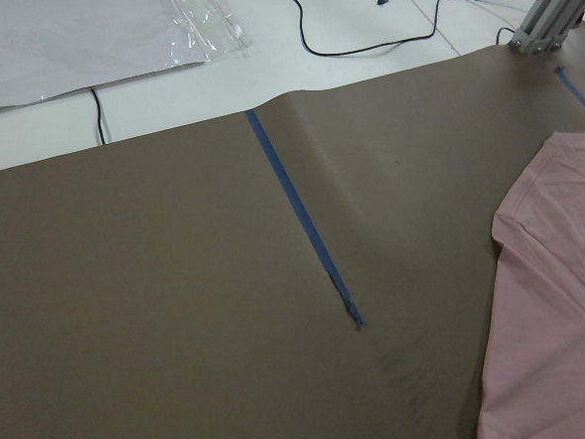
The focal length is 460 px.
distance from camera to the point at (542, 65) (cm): 59
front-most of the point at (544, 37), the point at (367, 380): point at (367, 380)
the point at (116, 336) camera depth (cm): 36
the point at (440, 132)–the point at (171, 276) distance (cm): 32
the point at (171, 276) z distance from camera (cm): 39
